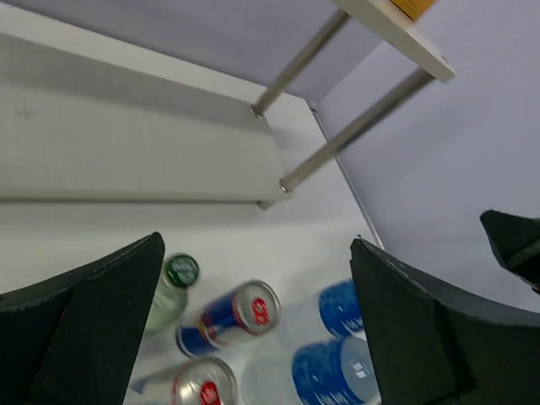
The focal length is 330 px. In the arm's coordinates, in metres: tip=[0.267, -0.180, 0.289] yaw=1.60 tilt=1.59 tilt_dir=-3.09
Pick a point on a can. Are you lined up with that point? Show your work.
Can: at (233, 316)
Going straight down, the gripper lands at: (86, 368)
Offset right in the image ≈ 0.084 m
Offset up in the image ≈ 0.036 m
Image right, in the arm's axes = (cos(yaw), sin(yaw)) = (cos(1.60), sin(1.60)) = (-0.029, 1.000)
Image up, in the arm's axes = (-sin(yaw), cos(yaw)) = (-1.000, -0.029)
Move = offset right × image right + offset up × image up = 0.084 × (-0.029, 1.000) + 0.036 × (-1.000, -0.029) = (-0.038, 0.083) m
Target = tip + move = (0.267, -0.180) + (-0.038, 0.083) = (0.229, -0.097) m
Distance to move = √((-0.038)² + 0.083²) = 0.091 m
Lined up (within 0.02 m)? 0.091 ≥ 0.02, so no
